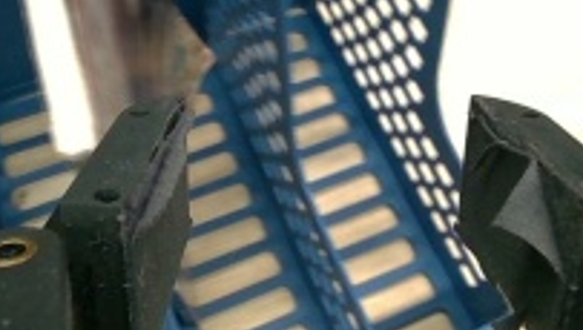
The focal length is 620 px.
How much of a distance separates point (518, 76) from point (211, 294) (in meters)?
0.275

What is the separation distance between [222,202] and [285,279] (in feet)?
0.208

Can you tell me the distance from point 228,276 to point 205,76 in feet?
0.459

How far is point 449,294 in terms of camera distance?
0.393 m

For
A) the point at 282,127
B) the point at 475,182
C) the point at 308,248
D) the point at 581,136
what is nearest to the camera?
the point at 475,182

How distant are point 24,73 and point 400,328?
0.288 metres

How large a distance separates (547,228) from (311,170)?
13.17 inches

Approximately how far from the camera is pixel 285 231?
39.8 cm

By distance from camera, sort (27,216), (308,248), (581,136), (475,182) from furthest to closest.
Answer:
(581,136) → (27,216) → (308,248) → (475,182)

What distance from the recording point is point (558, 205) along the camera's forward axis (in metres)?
0.082

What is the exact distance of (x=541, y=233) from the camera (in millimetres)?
85

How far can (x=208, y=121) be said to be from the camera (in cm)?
42.3

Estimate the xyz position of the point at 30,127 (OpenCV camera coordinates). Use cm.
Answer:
(-17.5, -2.5, 40.9)

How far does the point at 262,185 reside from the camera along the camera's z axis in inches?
16.10

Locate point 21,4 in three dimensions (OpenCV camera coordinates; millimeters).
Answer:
(-154, -92, 343)

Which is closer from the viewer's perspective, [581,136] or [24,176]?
[24,176]

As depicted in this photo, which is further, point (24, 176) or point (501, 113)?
point (24, 176)

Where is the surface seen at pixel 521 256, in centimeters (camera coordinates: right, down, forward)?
(3.2, 1.3, 9.0)

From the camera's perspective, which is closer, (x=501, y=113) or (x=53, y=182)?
(x=501, y=113)

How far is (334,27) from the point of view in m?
0.431

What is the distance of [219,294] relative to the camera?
380 mm

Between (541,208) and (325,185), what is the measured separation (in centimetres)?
32.9

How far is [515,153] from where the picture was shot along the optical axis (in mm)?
91
